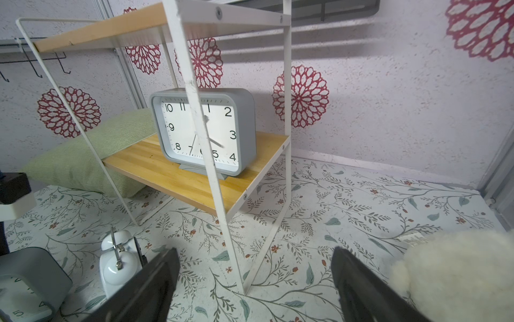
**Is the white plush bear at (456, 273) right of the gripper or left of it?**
right

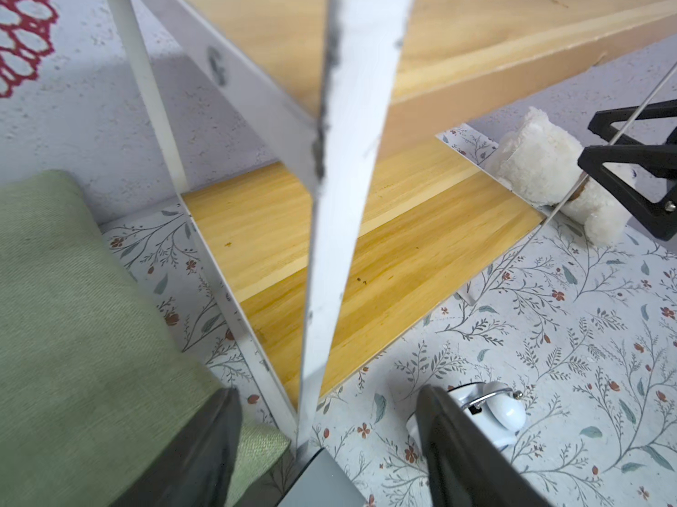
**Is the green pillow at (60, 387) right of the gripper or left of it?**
left

